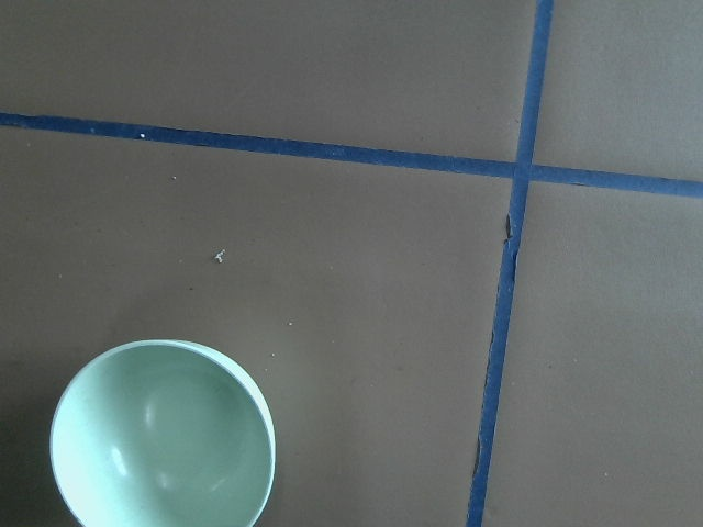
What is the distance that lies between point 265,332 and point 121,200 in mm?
133

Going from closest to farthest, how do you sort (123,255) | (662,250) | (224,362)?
(224,362), (662,250), (123,255)

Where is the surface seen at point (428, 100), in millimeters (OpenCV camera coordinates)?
(49, -104, 329)

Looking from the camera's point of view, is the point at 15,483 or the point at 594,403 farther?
the point at 15,483

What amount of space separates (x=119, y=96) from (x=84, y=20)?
0.183 ft

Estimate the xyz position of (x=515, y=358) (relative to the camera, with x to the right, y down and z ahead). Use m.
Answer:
(0.108, 0.064, 0.337)

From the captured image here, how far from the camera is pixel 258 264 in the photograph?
0.344 m

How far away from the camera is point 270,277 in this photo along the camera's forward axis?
34.5 cm

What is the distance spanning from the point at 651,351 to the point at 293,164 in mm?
265

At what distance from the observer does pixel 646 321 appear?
1.082ft

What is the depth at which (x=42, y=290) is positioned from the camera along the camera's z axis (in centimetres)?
35.6

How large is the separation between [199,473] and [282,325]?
11.4 centimetres

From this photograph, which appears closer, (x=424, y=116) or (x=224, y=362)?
(x=224, y=362)

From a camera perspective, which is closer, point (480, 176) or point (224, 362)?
point (224, 362)

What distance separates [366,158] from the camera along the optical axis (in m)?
0.334

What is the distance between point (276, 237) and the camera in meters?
0.342

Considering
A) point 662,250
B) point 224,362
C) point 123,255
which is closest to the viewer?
point 224,362

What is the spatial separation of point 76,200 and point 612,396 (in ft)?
1.263

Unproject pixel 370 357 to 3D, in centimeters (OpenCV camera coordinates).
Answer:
(1.2, 6.5, 34.4)

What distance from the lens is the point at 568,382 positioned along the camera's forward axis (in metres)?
0.336

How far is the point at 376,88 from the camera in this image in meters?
0.330

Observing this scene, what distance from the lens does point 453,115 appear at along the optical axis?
32.8 cm

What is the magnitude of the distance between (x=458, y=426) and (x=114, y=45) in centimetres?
34.5
